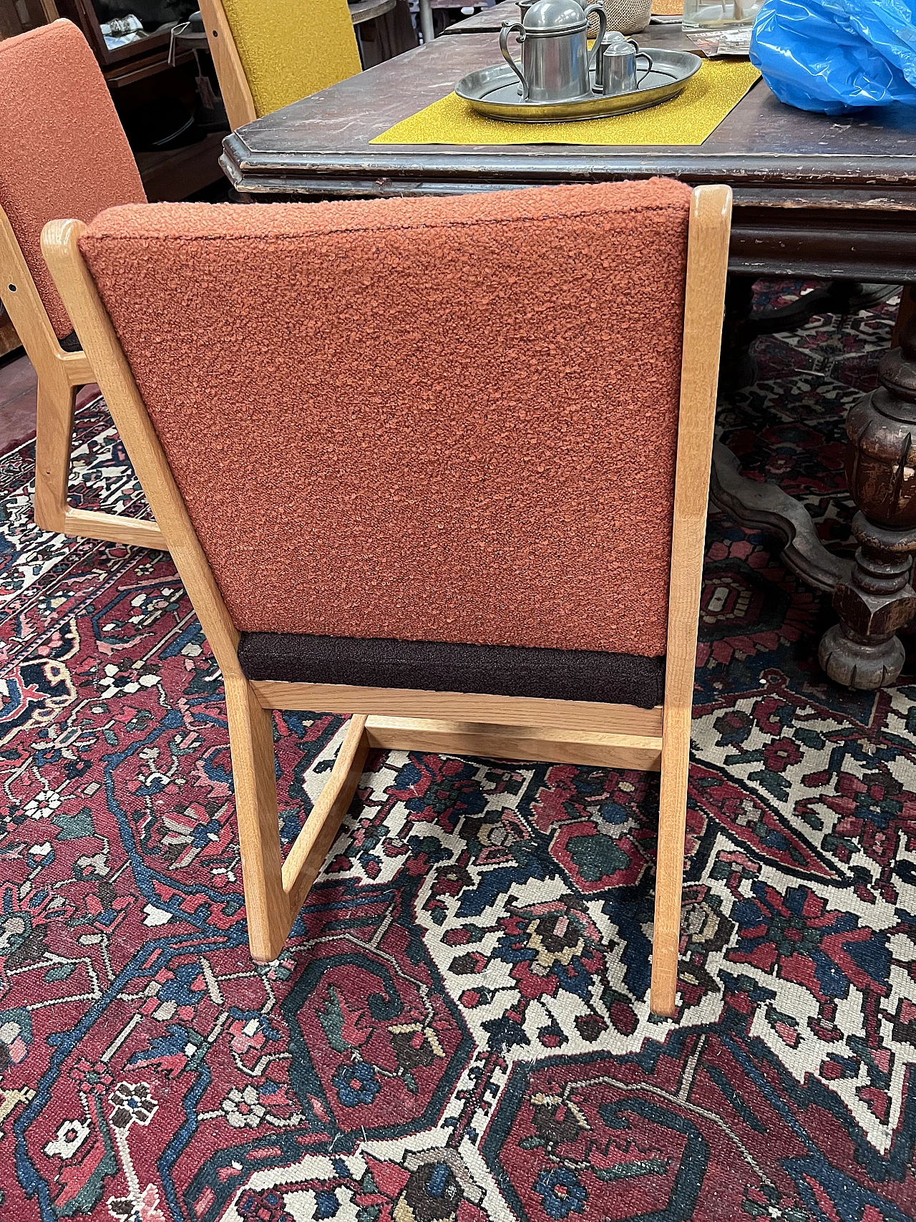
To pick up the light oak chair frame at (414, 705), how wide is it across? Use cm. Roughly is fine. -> The breadth of the light oak chair frame at (414, 705) is about 54 cm.
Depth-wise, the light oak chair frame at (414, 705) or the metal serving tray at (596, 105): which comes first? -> Looking at the light oak chair frame at (414, 705) and the metal serving tray at (596, 105), what sits nearer the lens is the light oak chair frame.
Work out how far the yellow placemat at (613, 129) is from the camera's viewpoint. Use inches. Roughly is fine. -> The yellow placemat at (613, 129) lies at roughly 64 in from the camera.
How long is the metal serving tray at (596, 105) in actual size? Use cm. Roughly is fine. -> At its longest, the metal serving tray at (596, 105) measures roughly 30 cm.
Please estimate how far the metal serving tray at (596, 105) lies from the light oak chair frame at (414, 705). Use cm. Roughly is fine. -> The metal serving tray at (596, 105) and the light oak chair frame at (414, 705) sit about 79 cm from each other.
